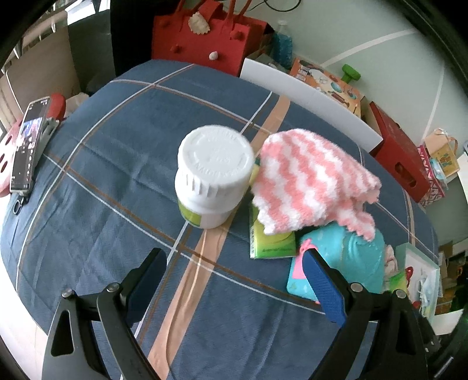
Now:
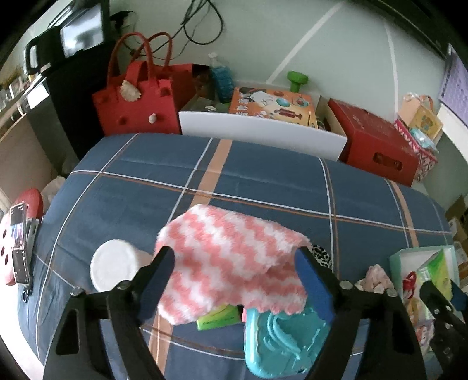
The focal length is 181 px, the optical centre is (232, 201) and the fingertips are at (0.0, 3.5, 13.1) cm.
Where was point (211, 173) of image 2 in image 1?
[274, 118]
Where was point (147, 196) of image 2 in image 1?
[208, 117]
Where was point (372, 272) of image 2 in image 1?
[387, 249]
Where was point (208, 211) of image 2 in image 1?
[315, 136]
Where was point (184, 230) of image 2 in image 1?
[297, 142]
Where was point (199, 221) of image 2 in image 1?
[308, 140]
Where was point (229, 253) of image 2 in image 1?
[341, 170]
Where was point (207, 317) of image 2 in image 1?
[270, 243]
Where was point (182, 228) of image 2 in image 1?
[294, 140]
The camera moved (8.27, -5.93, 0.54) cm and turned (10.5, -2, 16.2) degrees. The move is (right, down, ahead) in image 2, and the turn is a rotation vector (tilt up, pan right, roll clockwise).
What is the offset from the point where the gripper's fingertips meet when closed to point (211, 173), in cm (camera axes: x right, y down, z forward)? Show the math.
Match in image 1: (274, 118)
Lens distortion: small
With the camera's turn undone = (274, 118) rotated by (-10.5, 2, -16.2) degrees = (259, 146)
Shift in x = 259 - 211 = 48 px
Pixels from centre = 259 - 232 = 27 px
Depth = (focal length × move right - pixels from centre × move ahead) / shift = (181 × 8.27 - 27 × 0.54) / 48 = (1496.87 - 14.58) / 48 = 1482.29 / 48 = 30.9 cm
Right of the camera = (x - centre x) × depth / focal length = (211 - 232) × 30.9 / 181 = -3.6 cm
Down from the camera = (y - centre y) × depth / focal length = (173 - 201) × 30.9 / 181 = -4.8 cm
From the fingertips = (right, down, depth) - fingertips = (-3.6, -4.8, 30.9) - (0.0, 3.5, 13.1) = (-3.6, -8.3, 17.8) cm
Is that point where the fingertips would close? no
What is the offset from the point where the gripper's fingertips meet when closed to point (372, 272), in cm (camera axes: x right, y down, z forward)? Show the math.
Match in image 1: (387, 249)
Lens distortion: too large to triangulate
Depth by eye ≈ 17.7 cm
Right of the camera ≈ 19.2 cm
Down from the camera ≈ 9.7 cm
From the fingertips = (right, down, depth) - fingertips = (19.2, 9.7, 17.7) - (0.0, 3.5, 13.1) = (19.2, 6.2, 4.6) cm
Is that point where the fingertips would close? no
